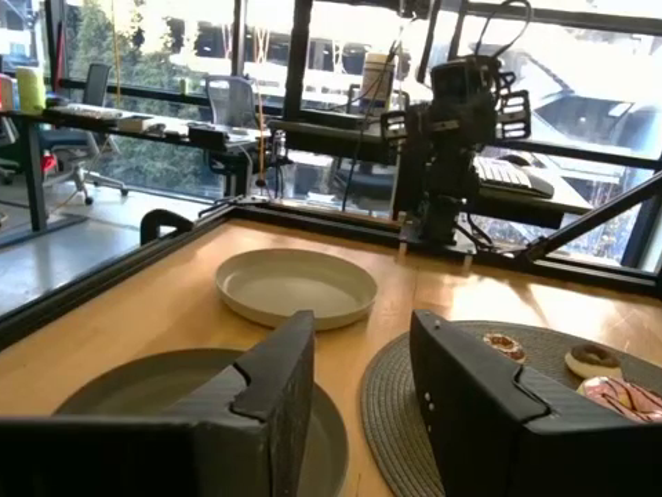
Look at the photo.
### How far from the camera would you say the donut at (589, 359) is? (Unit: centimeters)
Around 44.0 cm

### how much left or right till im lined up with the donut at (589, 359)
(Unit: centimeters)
Right: 25.1 cm

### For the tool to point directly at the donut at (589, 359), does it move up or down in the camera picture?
Down

